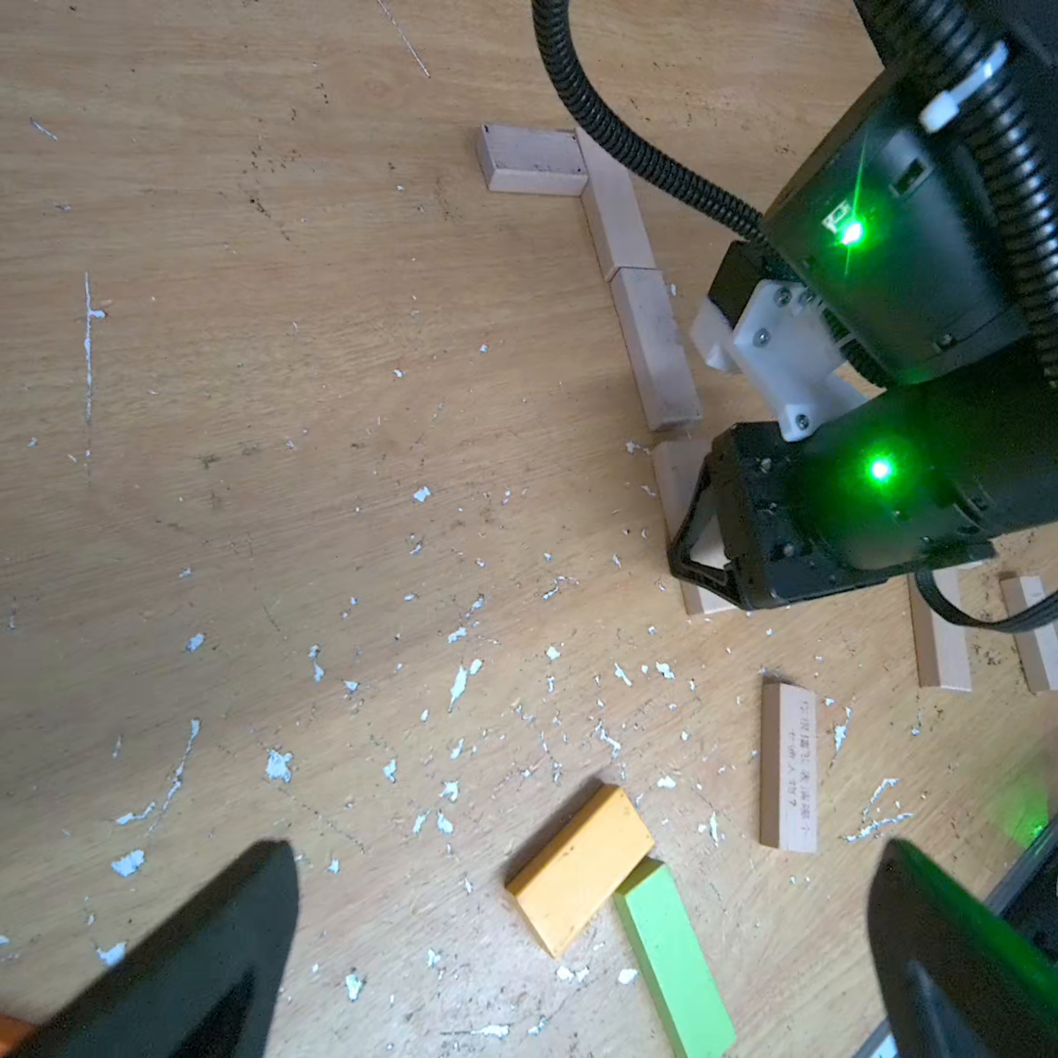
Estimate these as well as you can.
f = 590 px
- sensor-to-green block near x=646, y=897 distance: 254 mm
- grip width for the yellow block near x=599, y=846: 33 mm
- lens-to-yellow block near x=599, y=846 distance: 249 mm
